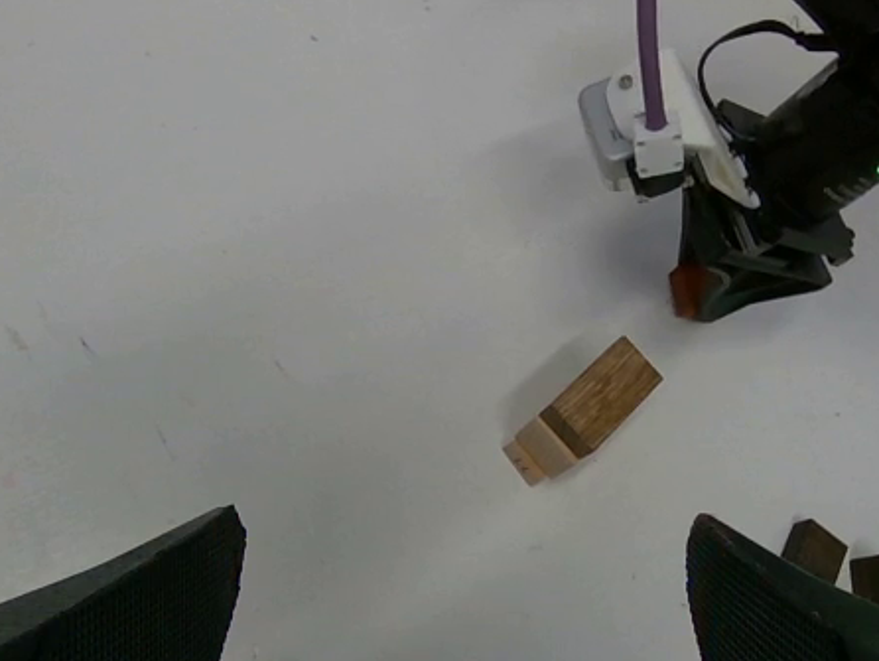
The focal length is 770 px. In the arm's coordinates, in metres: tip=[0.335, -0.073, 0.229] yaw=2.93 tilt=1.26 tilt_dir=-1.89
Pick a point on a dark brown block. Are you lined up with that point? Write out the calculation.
Dark brown block: at (814, 549)
Spot straight below the gripper: (322, 636)
Error right in the image ≈ 0.272 m
Error up in the image ≈ 0.059 m
Image right, in the arm's axes = (cos(yaw), sin(yaw)) = (cos(2.93), sin(2.93)) = (-0.978, 0.210)
Image up, in the arm's axes = (-sin(yaw), cos(yaw)) = (-0.210, -0.978)
Move = error right × image right + error up × image up = 0.272 × (-0.978, 0.210) + 0.059 × (-0.210, -0.978) = (-0.278, -0.001) m
Target = tip + move = (0.335, -0.073) + (-0.278, -0.001) = (0.057, -0.074) m
Length of the move = √((-0.278)² + (-0.001)²) = 0.278 m
Lined up (within 0.02 m)? 0.278 ≥ 0.02, so no
